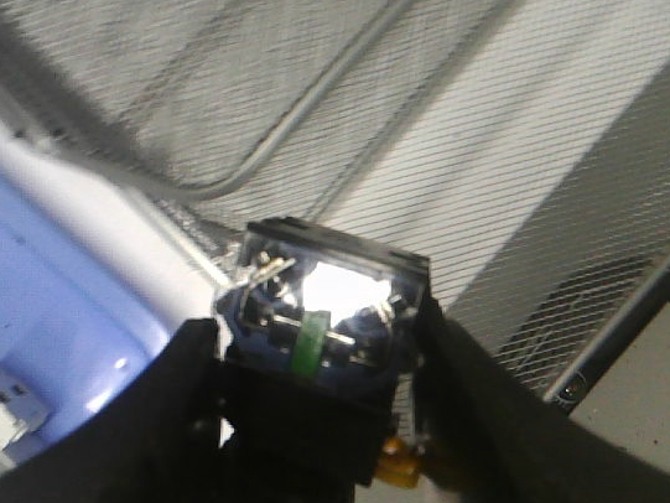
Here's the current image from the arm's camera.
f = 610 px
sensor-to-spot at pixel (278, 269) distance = 4.5 inches
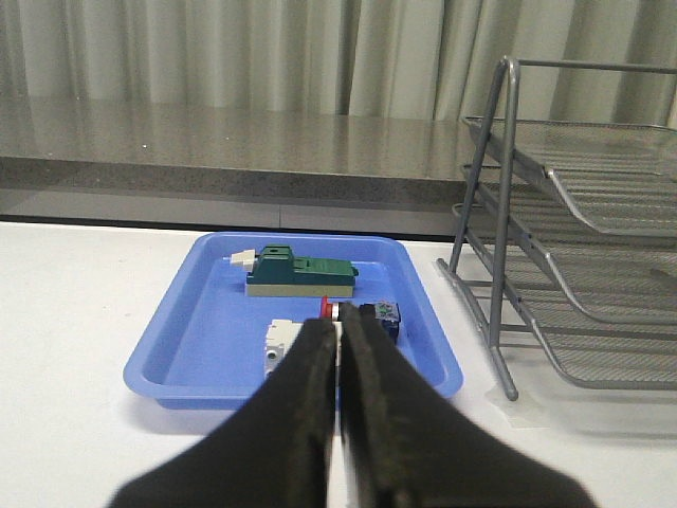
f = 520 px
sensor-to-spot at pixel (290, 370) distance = 3.7 inches
